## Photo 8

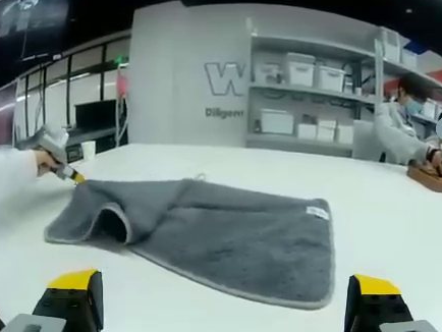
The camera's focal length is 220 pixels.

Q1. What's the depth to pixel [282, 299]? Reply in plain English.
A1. That's 8.3 inches.

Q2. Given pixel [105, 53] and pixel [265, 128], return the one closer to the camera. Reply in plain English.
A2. Going with pixel [265, 128].

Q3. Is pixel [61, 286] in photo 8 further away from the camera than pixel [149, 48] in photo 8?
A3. No

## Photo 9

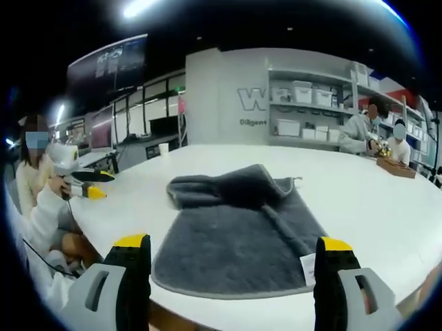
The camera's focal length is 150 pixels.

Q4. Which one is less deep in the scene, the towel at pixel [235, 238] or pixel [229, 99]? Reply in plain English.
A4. The towel at pixel [235, 238] is closer.

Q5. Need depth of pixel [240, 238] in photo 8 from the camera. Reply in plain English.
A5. Approximately 13.4 inches.

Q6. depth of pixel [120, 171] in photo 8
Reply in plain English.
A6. The camera is 27.9 inches from pixel [120, 171] in photo 8.

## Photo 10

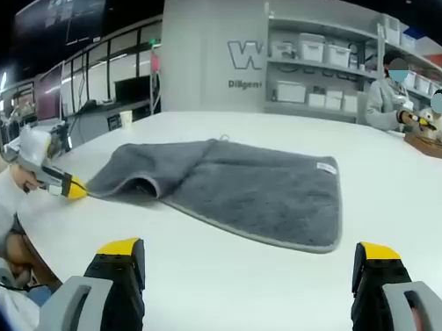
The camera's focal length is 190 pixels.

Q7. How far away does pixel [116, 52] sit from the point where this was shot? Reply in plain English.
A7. Looks like 126.8 inches.

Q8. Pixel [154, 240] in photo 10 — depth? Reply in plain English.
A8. Roughly 9.4 inches from the viewpoint.

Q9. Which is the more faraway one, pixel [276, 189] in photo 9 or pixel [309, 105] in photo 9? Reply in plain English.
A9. The farther one is pixel [309, 105] in photo 9.

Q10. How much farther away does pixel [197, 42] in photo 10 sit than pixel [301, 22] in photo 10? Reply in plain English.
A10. Pixel [197, 42] in photo 10 is 31.2 inches farther back.

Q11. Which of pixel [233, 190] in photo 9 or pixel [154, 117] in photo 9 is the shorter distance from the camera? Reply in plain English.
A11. That's pixel [233, 190] in photo 9.

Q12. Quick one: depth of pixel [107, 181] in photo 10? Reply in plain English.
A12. About 14.9 inches from the camera.

